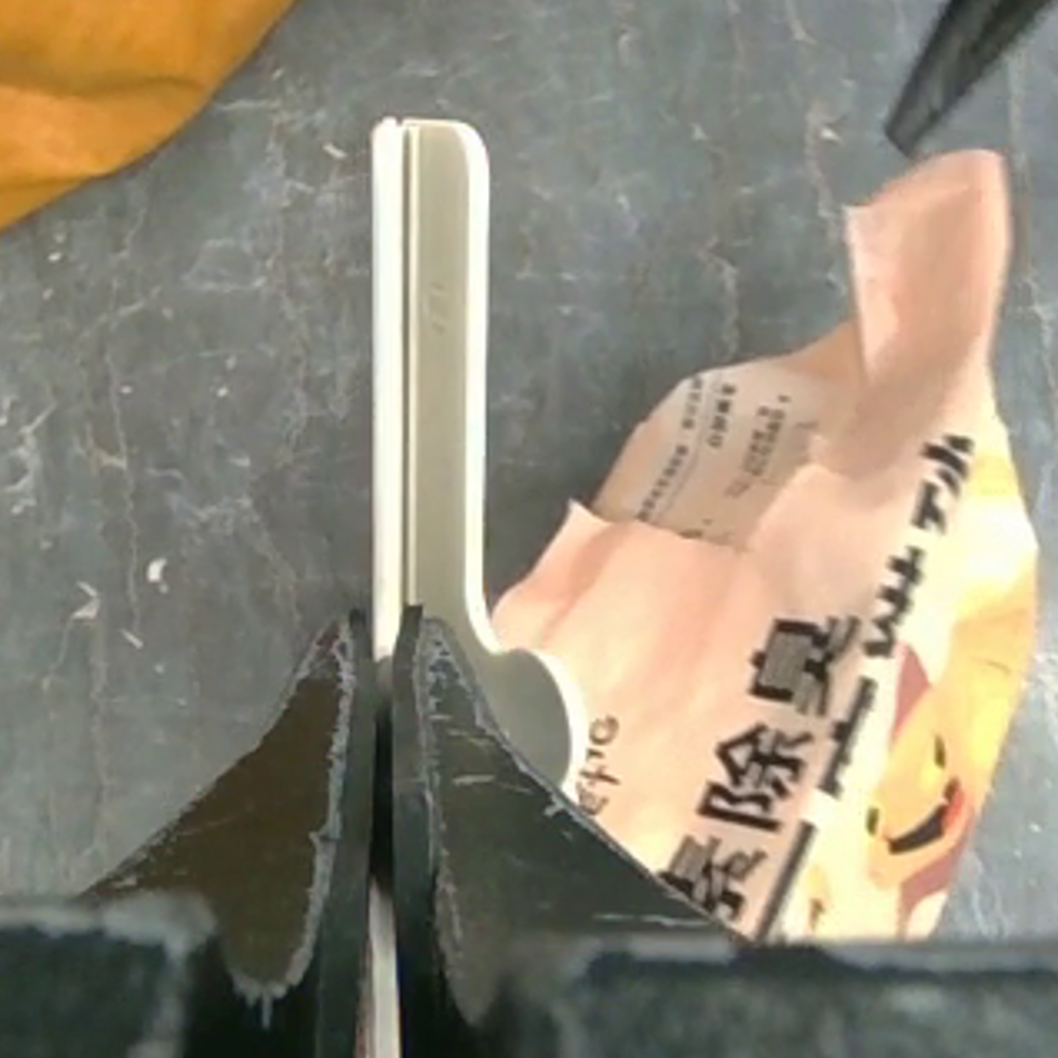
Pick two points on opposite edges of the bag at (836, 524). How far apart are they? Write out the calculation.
Physical size ≈ 12.0 cm
Opposite edges: (675, 392), (1023, 677)
Apparent size = √((1023 - 675)² + (677 - 392)²) = 450 px
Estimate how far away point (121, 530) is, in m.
0.474
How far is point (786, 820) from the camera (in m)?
0.282
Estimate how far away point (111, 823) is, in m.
0.449
